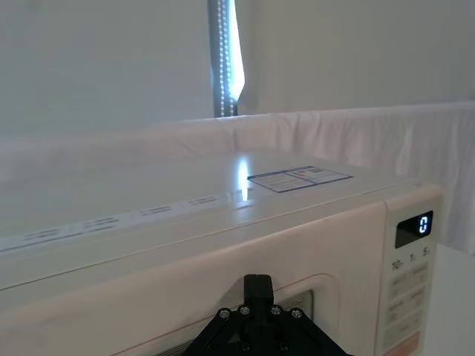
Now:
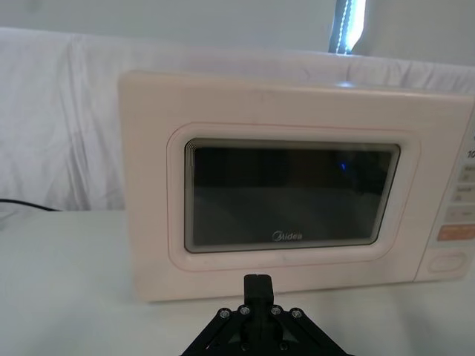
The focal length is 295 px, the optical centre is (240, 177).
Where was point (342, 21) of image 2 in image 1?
[221, 73]
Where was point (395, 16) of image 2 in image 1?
[273, 62]
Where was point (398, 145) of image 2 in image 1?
[310, 290]
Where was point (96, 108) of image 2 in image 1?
out of view
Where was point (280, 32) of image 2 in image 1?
[155, 92]
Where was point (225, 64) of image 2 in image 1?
[74, 157]
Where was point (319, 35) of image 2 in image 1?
[200, 89]
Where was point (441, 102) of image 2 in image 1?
[349, 222]
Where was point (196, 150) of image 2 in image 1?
out of view
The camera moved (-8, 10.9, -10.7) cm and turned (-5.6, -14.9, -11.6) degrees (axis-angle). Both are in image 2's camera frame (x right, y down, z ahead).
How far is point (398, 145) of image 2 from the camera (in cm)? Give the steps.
Match in image 1: (310, 290)
Lens distortion: small
Without the rotation = (310, 290) rotated by (5.6, 14.9, 11.6) degrees = (370, 287)
Shift in y = 287 - 145 = 142 px
Pixels from centre = 287 - 177 = 110 px
Depth = (focal length * move down - pixels from centre * move ahead) / shift = (295 * 10.9 - 110 * (-10.7)) / 142 = (3215.5 - (-1177)) / 142 = 4392.5 / 142 = 30.9 cm
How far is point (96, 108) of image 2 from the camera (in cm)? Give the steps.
Match in image 1: out of view, so can't triangulate
Depth by eye ~ 54.7 cm
